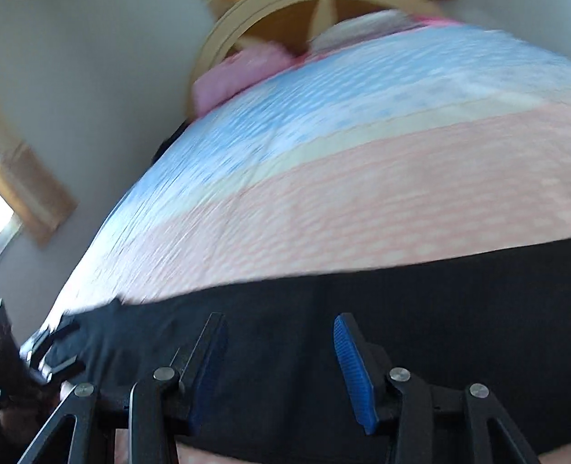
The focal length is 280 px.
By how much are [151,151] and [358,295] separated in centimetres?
237.8

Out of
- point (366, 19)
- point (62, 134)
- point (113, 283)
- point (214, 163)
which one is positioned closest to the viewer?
point (113, 283)

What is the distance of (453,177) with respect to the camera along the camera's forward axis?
23.3cm

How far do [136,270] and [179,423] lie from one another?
1.521 ft

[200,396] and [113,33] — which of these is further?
[113,33]

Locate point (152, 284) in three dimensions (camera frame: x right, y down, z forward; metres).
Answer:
(-0.198, 0.077, 0.380)

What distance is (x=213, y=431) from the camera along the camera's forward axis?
0.17 m

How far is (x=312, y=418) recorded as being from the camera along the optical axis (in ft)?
0.47

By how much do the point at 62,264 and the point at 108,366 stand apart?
1.46 meters

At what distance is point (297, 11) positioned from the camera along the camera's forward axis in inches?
51.68

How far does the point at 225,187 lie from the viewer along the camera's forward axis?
0.49 metres

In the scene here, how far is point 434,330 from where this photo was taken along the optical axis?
144mm

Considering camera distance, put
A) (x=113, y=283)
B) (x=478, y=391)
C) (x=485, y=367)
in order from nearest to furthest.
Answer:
(x=478, y=391), (x=485, y=367), (x=113, y=283)

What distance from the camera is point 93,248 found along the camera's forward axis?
0.75 metres

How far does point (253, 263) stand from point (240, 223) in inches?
3.80

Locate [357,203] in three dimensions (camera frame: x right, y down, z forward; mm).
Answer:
(73, -29, 277)

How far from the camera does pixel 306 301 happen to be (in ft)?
0.69

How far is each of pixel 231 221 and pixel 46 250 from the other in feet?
5.01

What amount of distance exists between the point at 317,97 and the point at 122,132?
190.0 cm

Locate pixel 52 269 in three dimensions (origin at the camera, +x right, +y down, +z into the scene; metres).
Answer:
(-1.341, 0.194, 1.184)

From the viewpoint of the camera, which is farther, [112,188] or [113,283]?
[112,188]

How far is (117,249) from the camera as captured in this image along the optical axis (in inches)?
23.44
